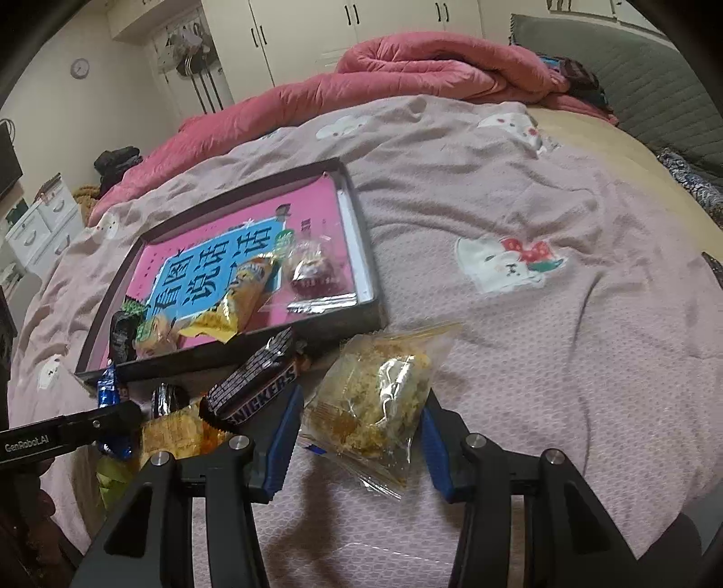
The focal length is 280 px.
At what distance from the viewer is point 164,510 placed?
43 millimetres

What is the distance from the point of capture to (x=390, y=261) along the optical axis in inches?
8.03

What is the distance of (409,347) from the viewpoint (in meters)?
0.113

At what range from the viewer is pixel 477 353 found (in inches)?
5.55

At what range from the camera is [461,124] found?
34.0 centimetres

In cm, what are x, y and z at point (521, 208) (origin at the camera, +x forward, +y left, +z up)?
(21.2, -15.2, 10.1)

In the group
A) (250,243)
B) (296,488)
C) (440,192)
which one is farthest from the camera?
(250,243)

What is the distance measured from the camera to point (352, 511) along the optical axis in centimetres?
10.7

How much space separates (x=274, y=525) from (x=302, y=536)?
0.053 feet

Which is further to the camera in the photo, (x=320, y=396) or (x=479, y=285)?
(x=479, y=285)

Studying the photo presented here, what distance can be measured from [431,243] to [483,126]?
0.248 meters

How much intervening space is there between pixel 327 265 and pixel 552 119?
0.860m

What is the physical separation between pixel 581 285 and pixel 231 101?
3.471 m

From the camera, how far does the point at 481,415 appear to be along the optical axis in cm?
11.9

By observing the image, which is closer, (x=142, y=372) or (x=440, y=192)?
(x=142, y=372)

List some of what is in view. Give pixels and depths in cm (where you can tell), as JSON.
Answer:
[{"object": "rolled red quilt", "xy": [407, 73]}, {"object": "red clear-wrapped snack", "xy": [312, 272]}, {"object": "pink bedspread", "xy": [542, 362], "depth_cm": 12.6}, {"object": "grey headboard", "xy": [633, 82]}]

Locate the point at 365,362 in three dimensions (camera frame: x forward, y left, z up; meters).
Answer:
(0.110, -0.003, -0.018)

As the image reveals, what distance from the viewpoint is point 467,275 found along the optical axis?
0.186m
